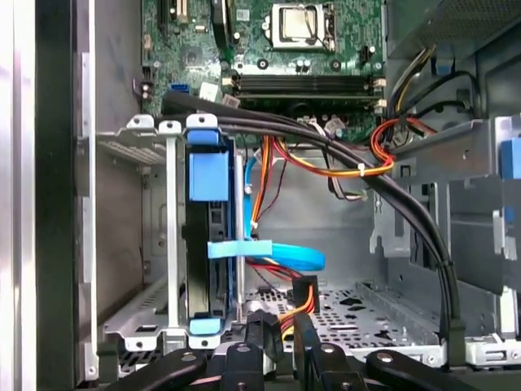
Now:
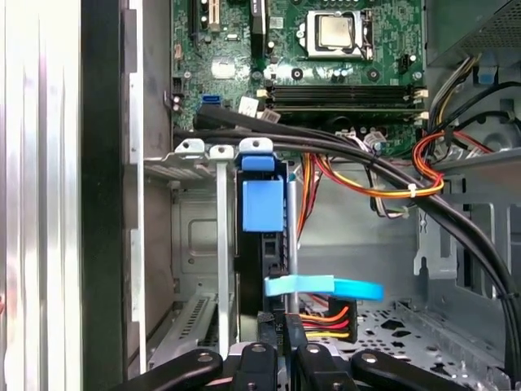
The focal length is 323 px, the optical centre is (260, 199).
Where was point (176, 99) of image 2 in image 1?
[145, 87]
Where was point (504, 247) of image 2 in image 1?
[445, 222]
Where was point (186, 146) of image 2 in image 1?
[137, 121]
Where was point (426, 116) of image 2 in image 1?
[384, 104]
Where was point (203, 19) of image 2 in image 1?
[172, 10]
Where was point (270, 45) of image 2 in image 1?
[236, 36]
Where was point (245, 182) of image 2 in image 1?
[191, 155]
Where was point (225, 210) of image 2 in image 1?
[173, 181]
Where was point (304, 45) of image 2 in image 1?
[269, 36]
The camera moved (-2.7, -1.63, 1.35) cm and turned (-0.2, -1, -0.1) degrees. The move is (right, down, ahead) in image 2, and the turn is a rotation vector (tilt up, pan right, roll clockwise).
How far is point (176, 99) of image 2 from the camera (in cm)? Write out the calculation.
Match in image 1: (145, 87)
Lens distortion: small
Corrected for the turn = (145, 87) rotated by (0.2, 1, 0.1) degrees = (151, 86)
Disparity in x = 151 - 176 = -25 px
Pixels from centre = 151 - 260 = -109 px
Depth = (focal length × move right - pixels from centre × move ahead) / disparity = (323 × (-2.7) - (-109) × 1.35) / (-25) = (-872.1 - (-147.15)) / (-25) = -724.95 / (-25) = 29.0 cm
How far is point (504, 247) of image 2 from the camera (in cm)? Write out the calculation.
Match in image 1: (445, 222)
Lens distortion: small
Corrected for the turn = (445, 222) rotated by (0.2, 1, 0.1) degrees = (452, 221)
Disparity in x = 452 - 504 = -52 px
Pixels from centre = 452 - 260 = 192 px
Depth = (focal length × move right - pixels from centre × move ahead) / disparity = (323 × (-2.7) - 192 × 1.35) / (-52) = (-872.1 - 259.2) / (-52) = -1131.3 / (-52) = 21.8 cm
